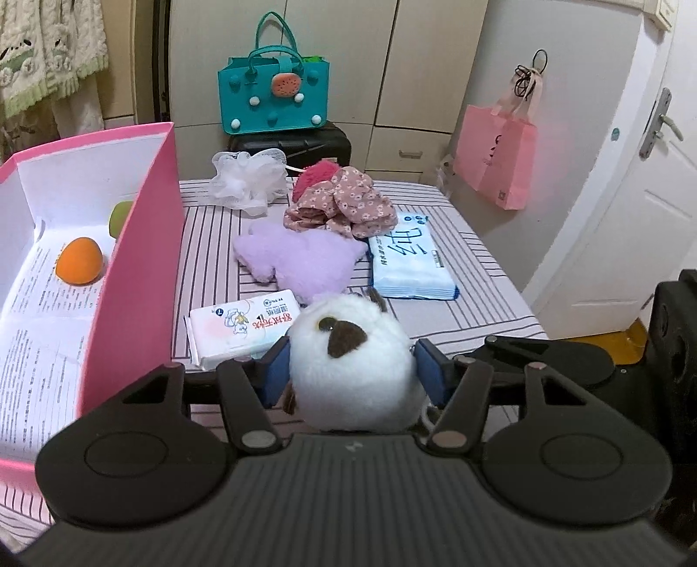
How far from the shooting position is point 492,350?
0.594 ft

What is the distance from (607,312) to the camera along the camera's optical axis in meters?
1.055

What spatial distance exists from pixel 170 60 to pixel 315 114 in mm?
498

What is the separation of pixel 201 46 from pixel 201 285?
34.52 inches

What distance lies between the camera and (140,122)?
917mm

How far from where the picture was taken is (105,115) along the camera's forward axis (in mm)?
830

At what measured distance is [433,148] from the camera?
1.218m

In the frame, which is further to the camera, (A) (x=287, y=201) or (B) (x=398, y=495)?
(A) (x=287, y=201)

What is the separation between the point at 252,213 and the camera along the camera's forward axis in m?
0.330

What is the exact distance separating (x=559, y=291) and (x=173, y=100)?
1.380 metres

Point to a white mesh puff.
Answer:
(248, 179)

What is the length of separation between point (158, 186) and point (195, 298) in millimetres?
96

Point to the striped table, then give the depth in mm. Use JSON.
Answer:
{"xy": [471, 279], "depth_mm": 323}

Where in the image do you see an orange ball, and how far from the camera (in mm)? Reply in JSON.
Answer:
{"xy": [79, 260], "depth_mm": 203}

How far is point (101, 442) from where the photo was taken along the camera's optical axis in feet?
0.145

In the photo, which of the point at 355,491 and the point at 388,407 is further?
the point at 388,407

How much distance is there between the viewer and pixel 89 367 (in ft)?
0.266

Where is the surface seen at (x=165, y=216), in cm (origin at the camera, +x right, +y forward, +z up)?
(-14.7, 22.4, 4.2)

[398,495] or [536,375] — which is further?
[536,375]

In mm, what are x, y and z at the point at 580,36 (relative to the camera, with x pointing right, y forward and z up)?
(604, 523, 613)

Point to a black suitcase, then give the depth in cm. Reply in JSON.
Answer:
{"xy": [296, 144], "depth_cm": 83.8}

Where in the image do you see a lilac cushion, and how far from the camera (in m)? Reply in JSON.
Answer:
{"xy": [301, 257], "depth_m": 0.253}
